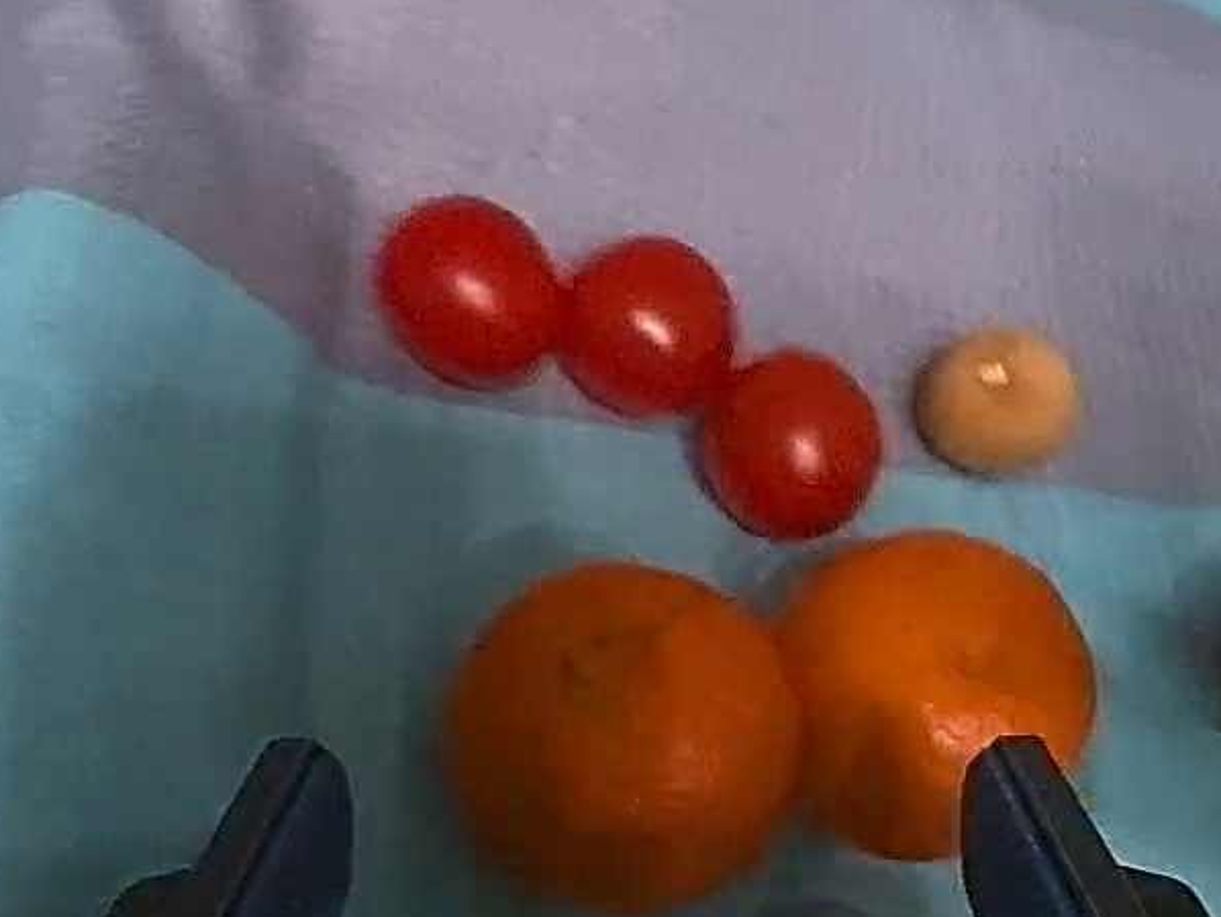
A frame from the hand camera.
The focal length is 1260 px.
(1) In three-dimensional space, how far apart are the red fruit at x=472, y=301 and the orange fruit at x=621, y=726?
Solution: About 7.1cm
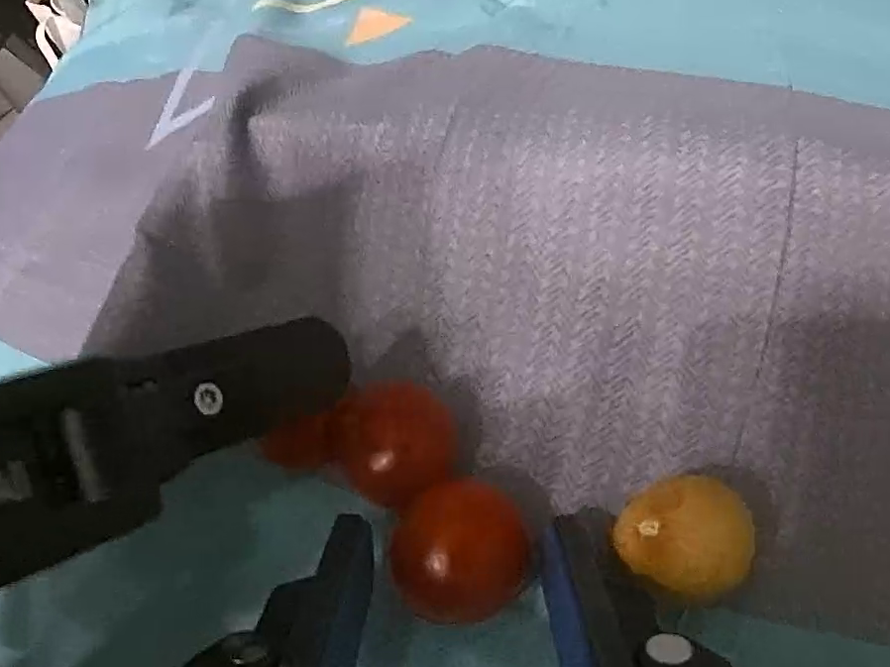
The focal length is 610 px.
(2) In three-dimensional space, how far apart are the red tomato at x=458, y=549 and the yellow fruit at x=684, y=531?
Solution: About 4.2cm
